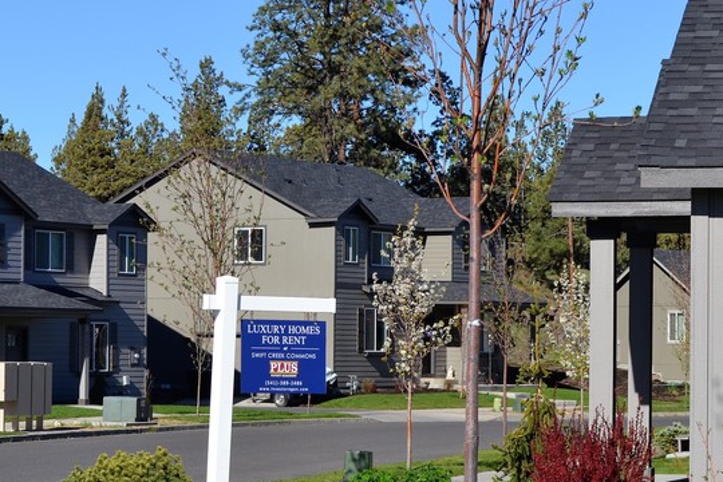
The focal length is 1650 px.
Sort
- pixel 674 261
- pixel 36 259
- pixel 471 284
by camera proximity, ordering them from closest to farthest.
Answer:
pixel 471 284
pixel 36 259
pixel 674 261

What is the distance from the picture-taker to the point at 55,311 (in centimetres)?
4678

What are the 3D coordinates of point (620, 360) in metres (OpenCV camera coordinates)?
(9.35, 4.34, 60.52)

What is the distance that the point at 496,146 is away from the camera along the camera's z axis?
1062 centimetres

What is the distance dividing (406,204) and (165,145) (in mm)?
15799

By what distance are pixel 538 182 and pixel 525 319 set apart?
2299 cm

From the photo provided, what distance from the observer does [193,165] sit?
4451 cm

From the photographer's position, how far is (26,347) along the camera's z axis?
4862cm

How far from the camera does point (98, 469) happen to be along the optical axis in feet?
47.0

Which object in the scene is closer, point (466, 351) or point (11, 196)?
point (466, 351)

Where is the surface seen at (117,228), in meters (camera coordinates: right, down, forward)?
(-7.77, -0.41, 52.12)

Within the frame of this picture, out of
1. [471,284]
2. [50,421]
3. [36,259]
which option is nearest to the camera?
[471,284]

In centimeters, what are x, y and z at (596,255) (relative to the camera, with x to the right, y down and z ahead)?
(250, 15, 1783)

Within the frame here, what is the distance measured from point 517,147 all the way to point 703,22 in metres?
6.04

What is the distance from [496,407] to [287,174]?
43.3 feet

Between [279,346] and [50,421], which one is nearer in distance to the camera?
[279,346]

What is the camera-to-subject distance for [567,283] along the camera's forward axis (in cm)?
4095

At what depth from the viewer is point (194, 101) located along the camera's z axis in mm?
40643

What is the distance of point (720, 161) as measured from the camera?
14503 millimetres

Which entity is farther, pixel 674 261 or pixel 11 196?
pixel 674 261

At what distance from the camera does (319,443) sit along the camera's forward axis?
3481 cm

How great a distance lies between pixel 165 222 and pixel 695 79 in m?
43.6

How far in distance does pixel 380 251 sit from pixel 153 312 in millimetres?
8649
